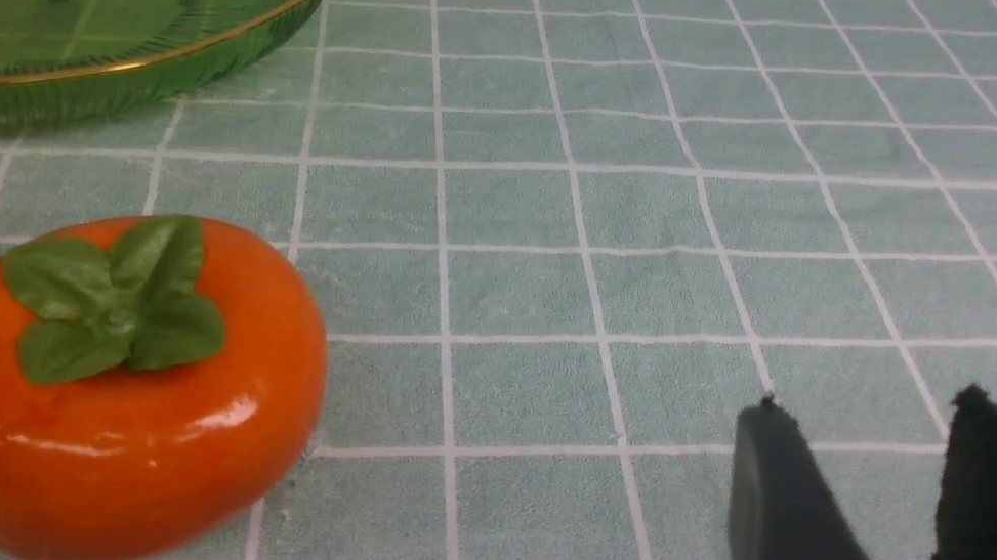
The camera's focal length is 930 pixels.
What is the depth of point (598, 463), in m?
0.250
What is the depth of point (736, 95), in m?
0.390
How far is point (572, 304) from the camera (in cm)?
29.2
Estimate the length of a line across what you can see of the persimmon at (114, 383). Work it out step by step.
Real size: about 7.7 cm
Opposite edges: (57, 231), (175, 547)
Apparent size = sqrt((175 - 57)^2 + (547 - 231)^2) = 337 px
